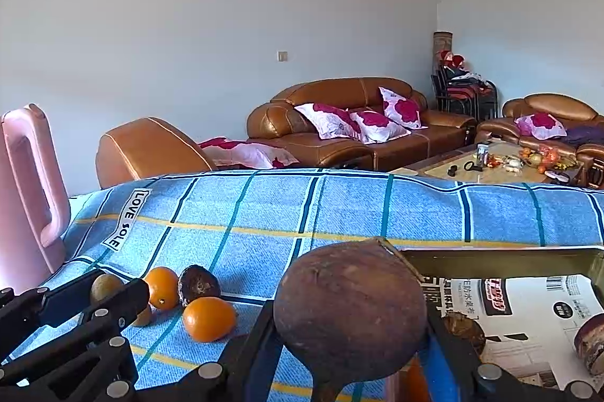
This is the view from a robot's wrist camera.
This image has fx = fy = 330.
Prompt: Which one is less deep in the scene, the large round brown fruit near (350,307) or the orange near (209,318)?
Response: The large round brown fruit, by the look of it.

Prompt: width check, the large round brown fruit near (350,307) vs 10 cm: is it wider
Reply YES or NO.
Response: NO

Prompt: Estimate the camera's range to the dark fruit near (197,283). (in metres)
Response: It's about 0.24 m away.

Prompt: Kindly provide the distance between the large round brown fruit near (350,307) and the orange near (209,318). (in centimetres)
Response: I get 16 cm.

